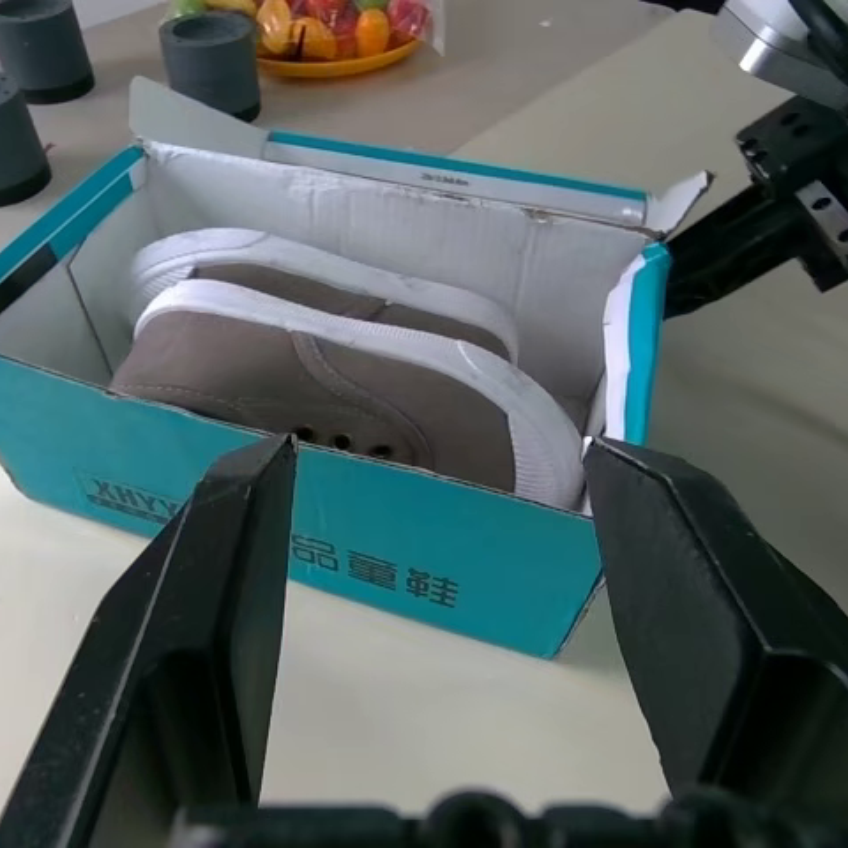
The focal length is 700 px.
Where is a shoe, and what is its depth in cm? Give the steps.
Position in the image: (274, 265)
Endpoints: (132, 271), (498, 307)
Size in pixels = √((498 - 132)² + (307 - 271)²) = 368 px
Physical size ≈ 12.9 cm
Distance = focal length · physical size / size in pixels = 700 · 12.9 / 368 = 24.5 cm
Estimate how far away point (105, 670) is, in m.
0.060
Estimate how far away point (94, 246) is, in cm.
23.9
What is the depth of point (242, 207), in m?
0.262
